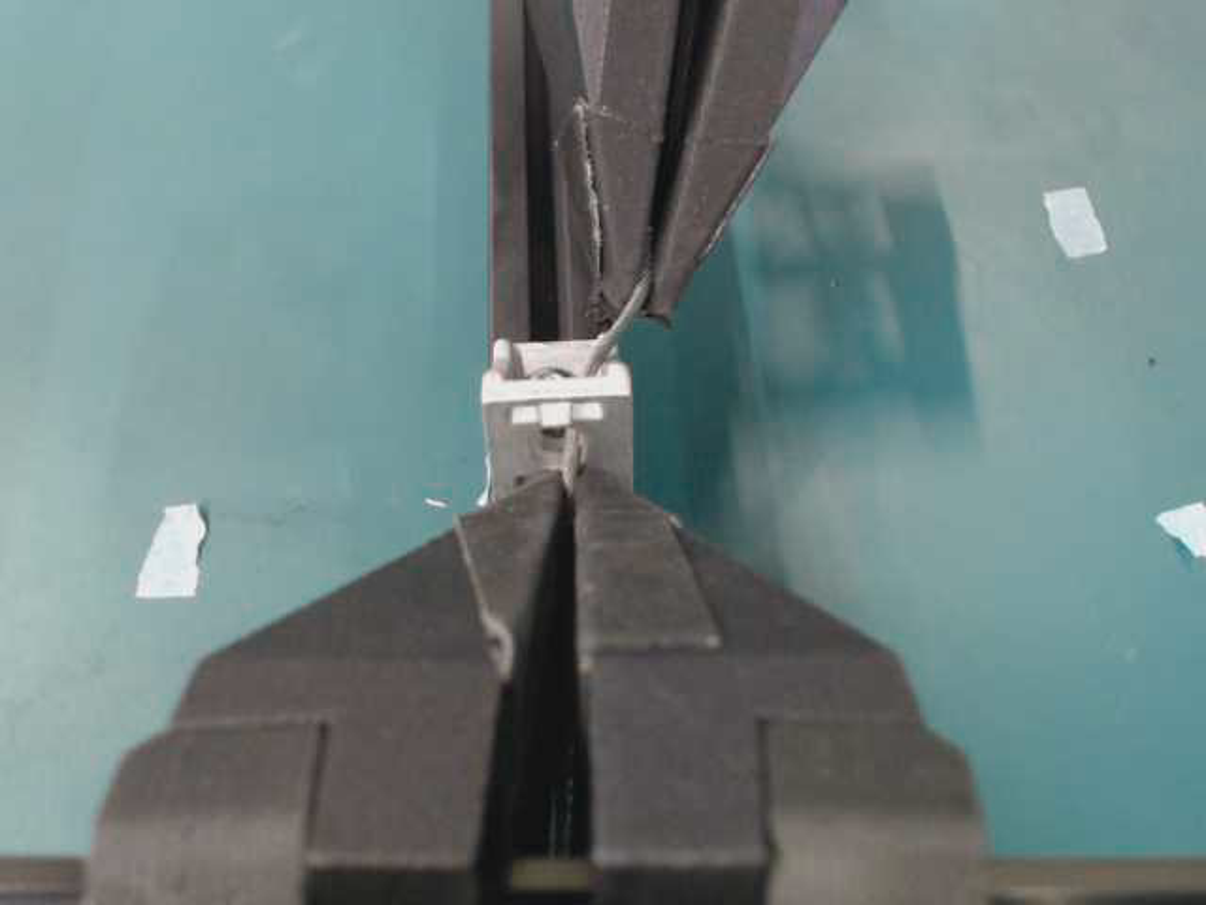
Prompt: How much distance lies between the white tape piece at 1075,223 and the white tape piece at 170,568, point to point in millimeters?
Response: 190

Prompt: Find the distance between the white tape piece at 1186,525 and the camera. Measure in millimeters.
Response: 216

